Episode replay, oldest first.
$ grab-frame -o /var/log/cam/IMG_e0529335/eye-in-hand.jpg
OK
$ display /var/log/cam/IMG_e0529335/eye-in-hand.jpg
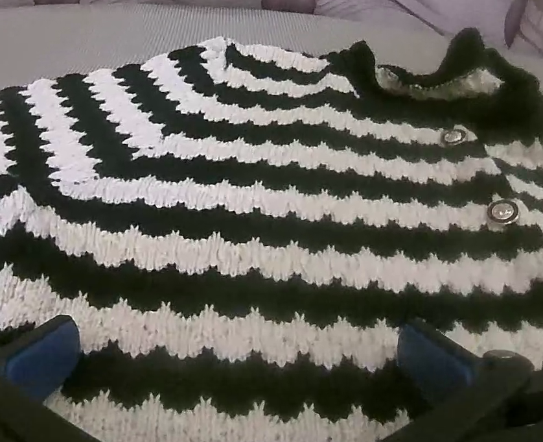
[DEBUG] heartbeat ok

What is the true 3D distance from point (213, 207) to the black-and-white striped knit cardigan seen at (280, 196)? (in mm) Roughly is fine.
29

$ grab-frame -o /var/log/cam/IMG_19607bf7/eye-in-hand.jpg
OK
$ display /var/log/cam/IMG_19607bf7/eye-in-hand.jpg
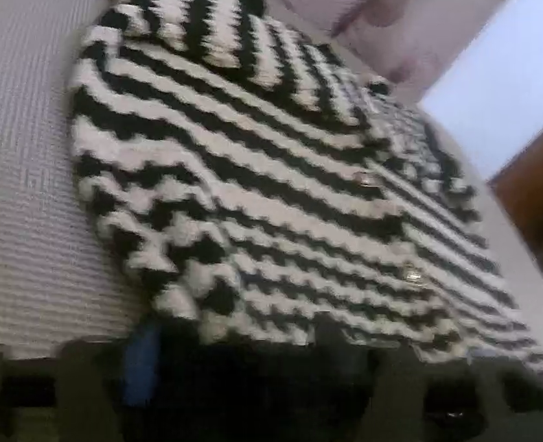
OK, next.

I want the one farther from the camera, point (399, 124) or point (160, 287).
point (399, 124)

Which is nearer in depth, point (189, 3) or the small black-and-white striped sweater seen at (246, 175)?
small black-and-white striped sweater seen at (246, 175)

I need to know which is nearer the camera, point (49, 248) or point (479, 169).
point (49, 248)

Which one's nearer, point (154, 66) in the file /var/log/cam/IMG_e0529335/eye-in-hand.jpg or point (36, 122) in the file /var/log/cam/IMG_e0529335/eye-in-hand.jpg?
point (36, 122) in the file /var/log/cam/IMG_e0529335/eye-in-hand.jpg

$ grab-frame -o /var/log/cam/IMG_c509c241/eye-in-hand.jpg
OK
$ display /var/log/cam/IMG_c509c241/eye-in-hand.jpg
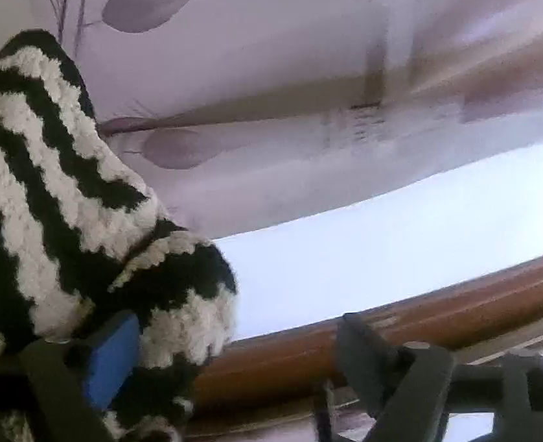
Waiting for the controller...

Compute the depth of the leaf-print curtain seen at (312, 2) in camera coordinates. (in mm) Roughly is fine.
418

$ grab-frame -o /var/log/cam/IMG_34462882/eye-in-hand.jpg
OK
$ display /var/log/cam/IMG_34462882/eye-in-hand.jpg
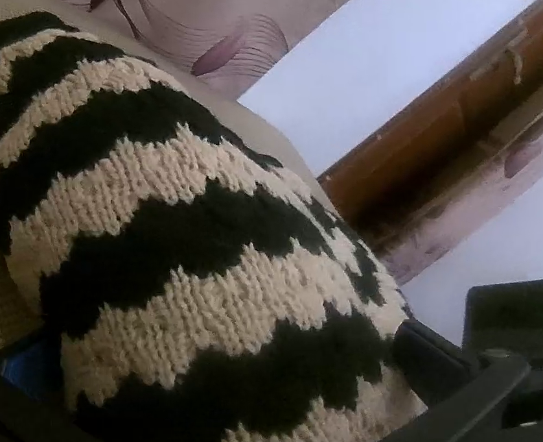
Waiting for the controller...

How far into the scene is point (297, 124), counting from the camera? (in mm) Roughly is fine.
714

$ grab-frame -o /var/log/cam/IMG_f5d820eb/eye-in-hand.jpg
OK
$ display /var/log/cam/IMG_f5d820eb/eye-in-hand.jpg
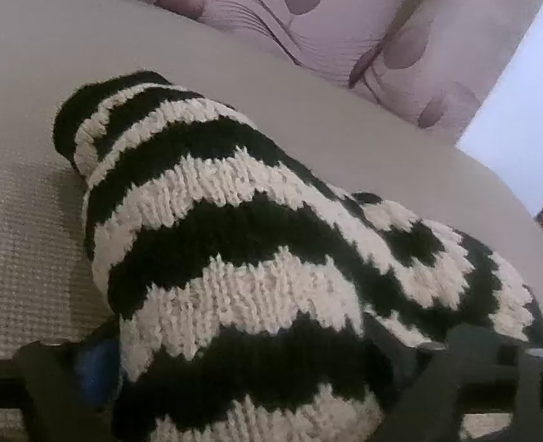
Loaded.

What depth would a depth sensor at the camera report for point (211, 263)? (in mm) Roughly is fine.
101

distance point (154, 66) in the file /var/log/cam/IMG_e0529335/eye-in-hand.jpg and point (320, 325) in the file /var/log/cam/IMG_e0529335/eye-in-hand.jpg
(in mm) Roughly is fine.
219

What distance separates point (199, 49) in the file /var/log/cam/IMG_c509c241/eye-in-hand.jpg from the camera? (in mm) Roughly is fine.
439

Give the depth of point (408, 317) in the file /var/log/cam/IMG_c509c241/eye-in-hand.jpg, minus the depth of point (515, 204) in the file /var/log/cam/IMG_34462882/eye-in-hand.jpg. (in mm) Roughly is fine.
-339

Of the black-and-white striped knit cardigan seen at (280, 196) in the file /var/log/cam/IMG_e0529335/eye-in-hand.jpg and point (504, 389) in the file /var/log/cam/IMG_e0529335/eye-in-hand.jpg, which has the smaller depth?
point (504, 389) in the file /var/log/cam/IMG_e0529335/eye-in-hand.jpg

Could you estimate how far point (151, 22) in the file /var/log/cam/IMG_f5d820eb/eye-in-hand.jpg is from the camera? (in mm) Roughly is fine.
435

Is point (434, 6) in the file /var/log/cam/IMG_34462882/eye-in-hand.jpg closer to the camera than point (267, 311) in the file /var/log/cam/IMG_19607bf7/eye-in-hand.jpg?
nope

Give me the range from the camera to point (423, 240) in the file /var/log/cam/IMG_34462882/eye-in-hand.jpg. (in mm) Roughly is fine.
1356

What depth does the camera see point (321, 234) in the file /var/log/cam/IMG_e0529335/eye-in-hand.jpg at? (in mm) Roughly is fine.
188

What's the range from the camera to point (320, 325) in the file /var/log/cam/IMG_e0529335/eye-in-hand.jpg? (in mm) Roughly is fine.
154

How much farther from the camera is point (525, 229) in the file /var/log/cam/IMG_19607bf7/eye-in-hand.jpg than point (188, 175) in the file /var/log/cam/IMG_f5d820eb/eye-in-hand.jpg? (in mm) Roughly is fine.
1296

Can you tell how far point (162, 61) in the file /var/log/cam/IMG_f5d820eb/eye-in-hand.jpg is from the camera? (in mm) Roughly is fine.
360

